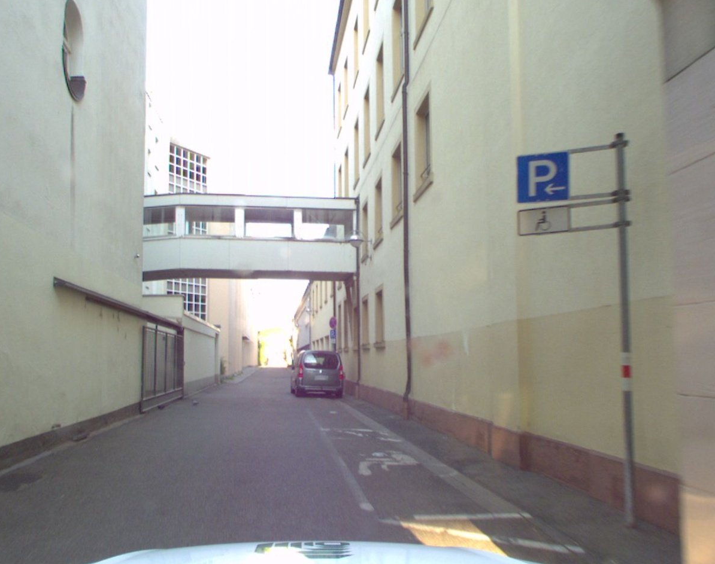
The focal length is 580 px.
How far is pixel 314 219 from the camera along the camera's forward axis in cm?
2299

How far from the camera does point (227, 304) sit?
3723 cm

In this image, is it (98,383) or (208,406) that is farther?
(208,406)

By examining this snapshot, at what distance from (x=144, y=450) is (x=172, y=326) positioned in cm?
888

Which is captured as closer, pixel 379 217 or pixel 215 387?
pixel 379 217

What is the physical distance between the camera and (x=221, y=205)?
20524 mm

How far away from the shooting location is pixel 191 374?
20.8m

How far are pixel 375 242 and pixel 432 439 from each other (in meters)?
8.95

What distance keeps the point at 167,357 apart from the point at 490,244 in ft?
35.1

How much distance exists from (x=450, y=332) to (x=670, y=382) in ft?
24.9

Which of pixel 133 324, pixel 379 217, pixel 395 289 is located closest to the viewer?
pixel 133 324

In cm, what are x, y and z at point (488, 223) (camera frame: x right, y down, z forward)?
(169, -74, 805)

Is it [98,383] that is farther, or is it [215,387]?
[215,387]

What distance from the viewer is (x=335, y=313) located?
94.9 ft

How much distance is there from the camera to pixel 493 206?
7896 mm

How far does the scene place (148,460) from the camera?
7322 millimetres

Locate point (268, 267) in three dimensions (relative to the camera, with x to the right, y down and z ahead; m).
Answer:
(-3.28, -0.51, 20.51)

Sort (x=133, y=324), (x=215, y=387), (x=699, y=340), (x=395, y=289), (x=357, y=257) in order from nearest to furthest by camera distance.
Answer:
(x=699, y=340) → (x=133, y=324) → (x=395, y=289) → (x=357, y=257) → (x=215, y=387)

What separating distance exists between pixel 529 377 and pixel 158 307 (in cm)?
1462

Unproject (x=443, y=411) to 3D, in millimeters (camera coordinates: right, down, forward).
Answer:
(1439, 2264, 10269)

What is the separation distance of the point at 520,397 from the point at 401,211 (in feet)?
26.7

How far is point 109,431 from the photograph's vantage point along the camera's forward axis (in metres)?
9.85

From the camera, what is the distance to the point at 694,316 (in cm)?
238
